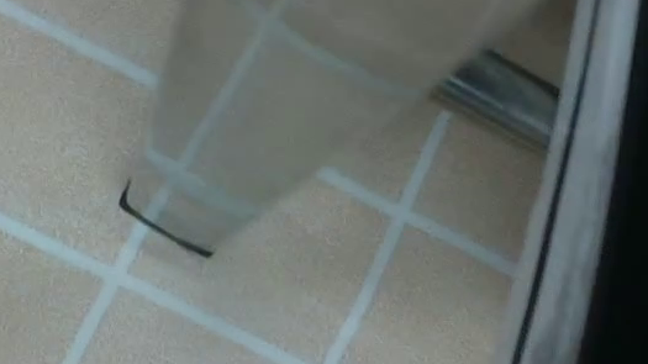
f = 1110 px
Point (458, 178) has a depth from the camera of 0.243 m.
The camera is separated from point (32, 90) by 0.224 m.
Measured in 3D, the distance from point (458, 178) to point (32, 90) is 0.092 m.
